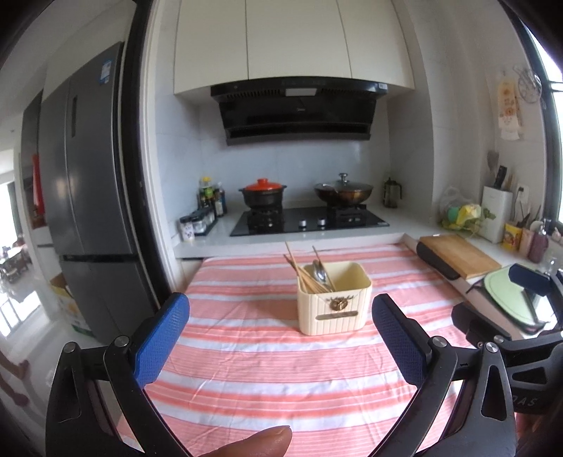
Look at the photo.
If I drew a straight line from the point at (434, 124) to the point at (436, 222), how long would it be?
A: 28.4 cm
B: 16.1 cm
C: 50.4 cm
D: 9.1 cm
C
does the camera sit more than 50 cm from the point at (392, 390)
A: Yes
B: No
B
hey which is further back, the point at (157, 343) or the point at (178, 131)
A: the point at (157, 343)
B: the point at (178, 131)
B
the depth at the point at (434, 124)?
A: 44.6 cm
B: 76.1 cm
B
Next, the distance between the point at (179, 219) and the point at (178, 131).
A: 373.8 cm
B: 45.7 cm
C: 185.5 cm
D: 92.0 cm
B
